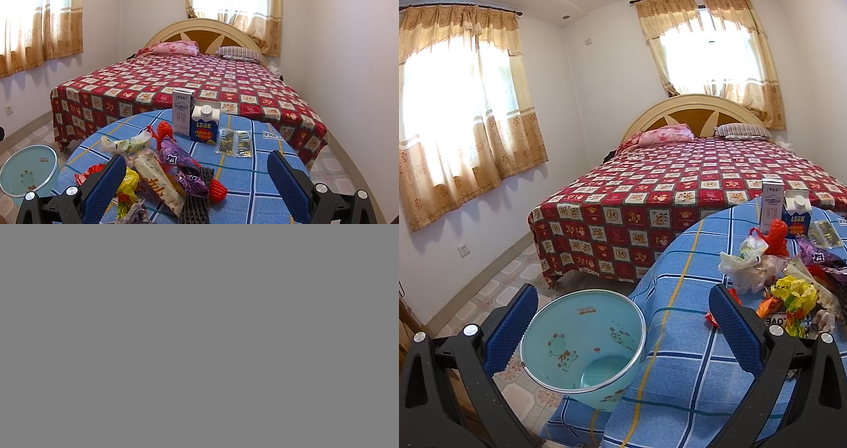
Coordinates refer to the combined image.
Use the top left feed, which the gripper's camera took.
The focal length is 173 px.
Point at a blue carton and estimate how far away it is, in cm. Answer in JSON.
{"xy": [205, 124], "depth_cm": 45.7}
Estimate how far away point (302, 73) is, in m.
2.369
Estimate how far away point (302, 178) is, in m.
0.072
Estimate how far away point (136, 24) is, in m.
2.653
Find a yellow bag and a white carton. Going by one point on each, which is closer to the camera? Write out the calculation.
Yellow bag: pixel (129, 181), depth ≈ 22.2 cm
White carton: pixel (182, 110), depth ≈ 47.7 cm
Depths: 22.2 < 47.7
Answer: yellow bag
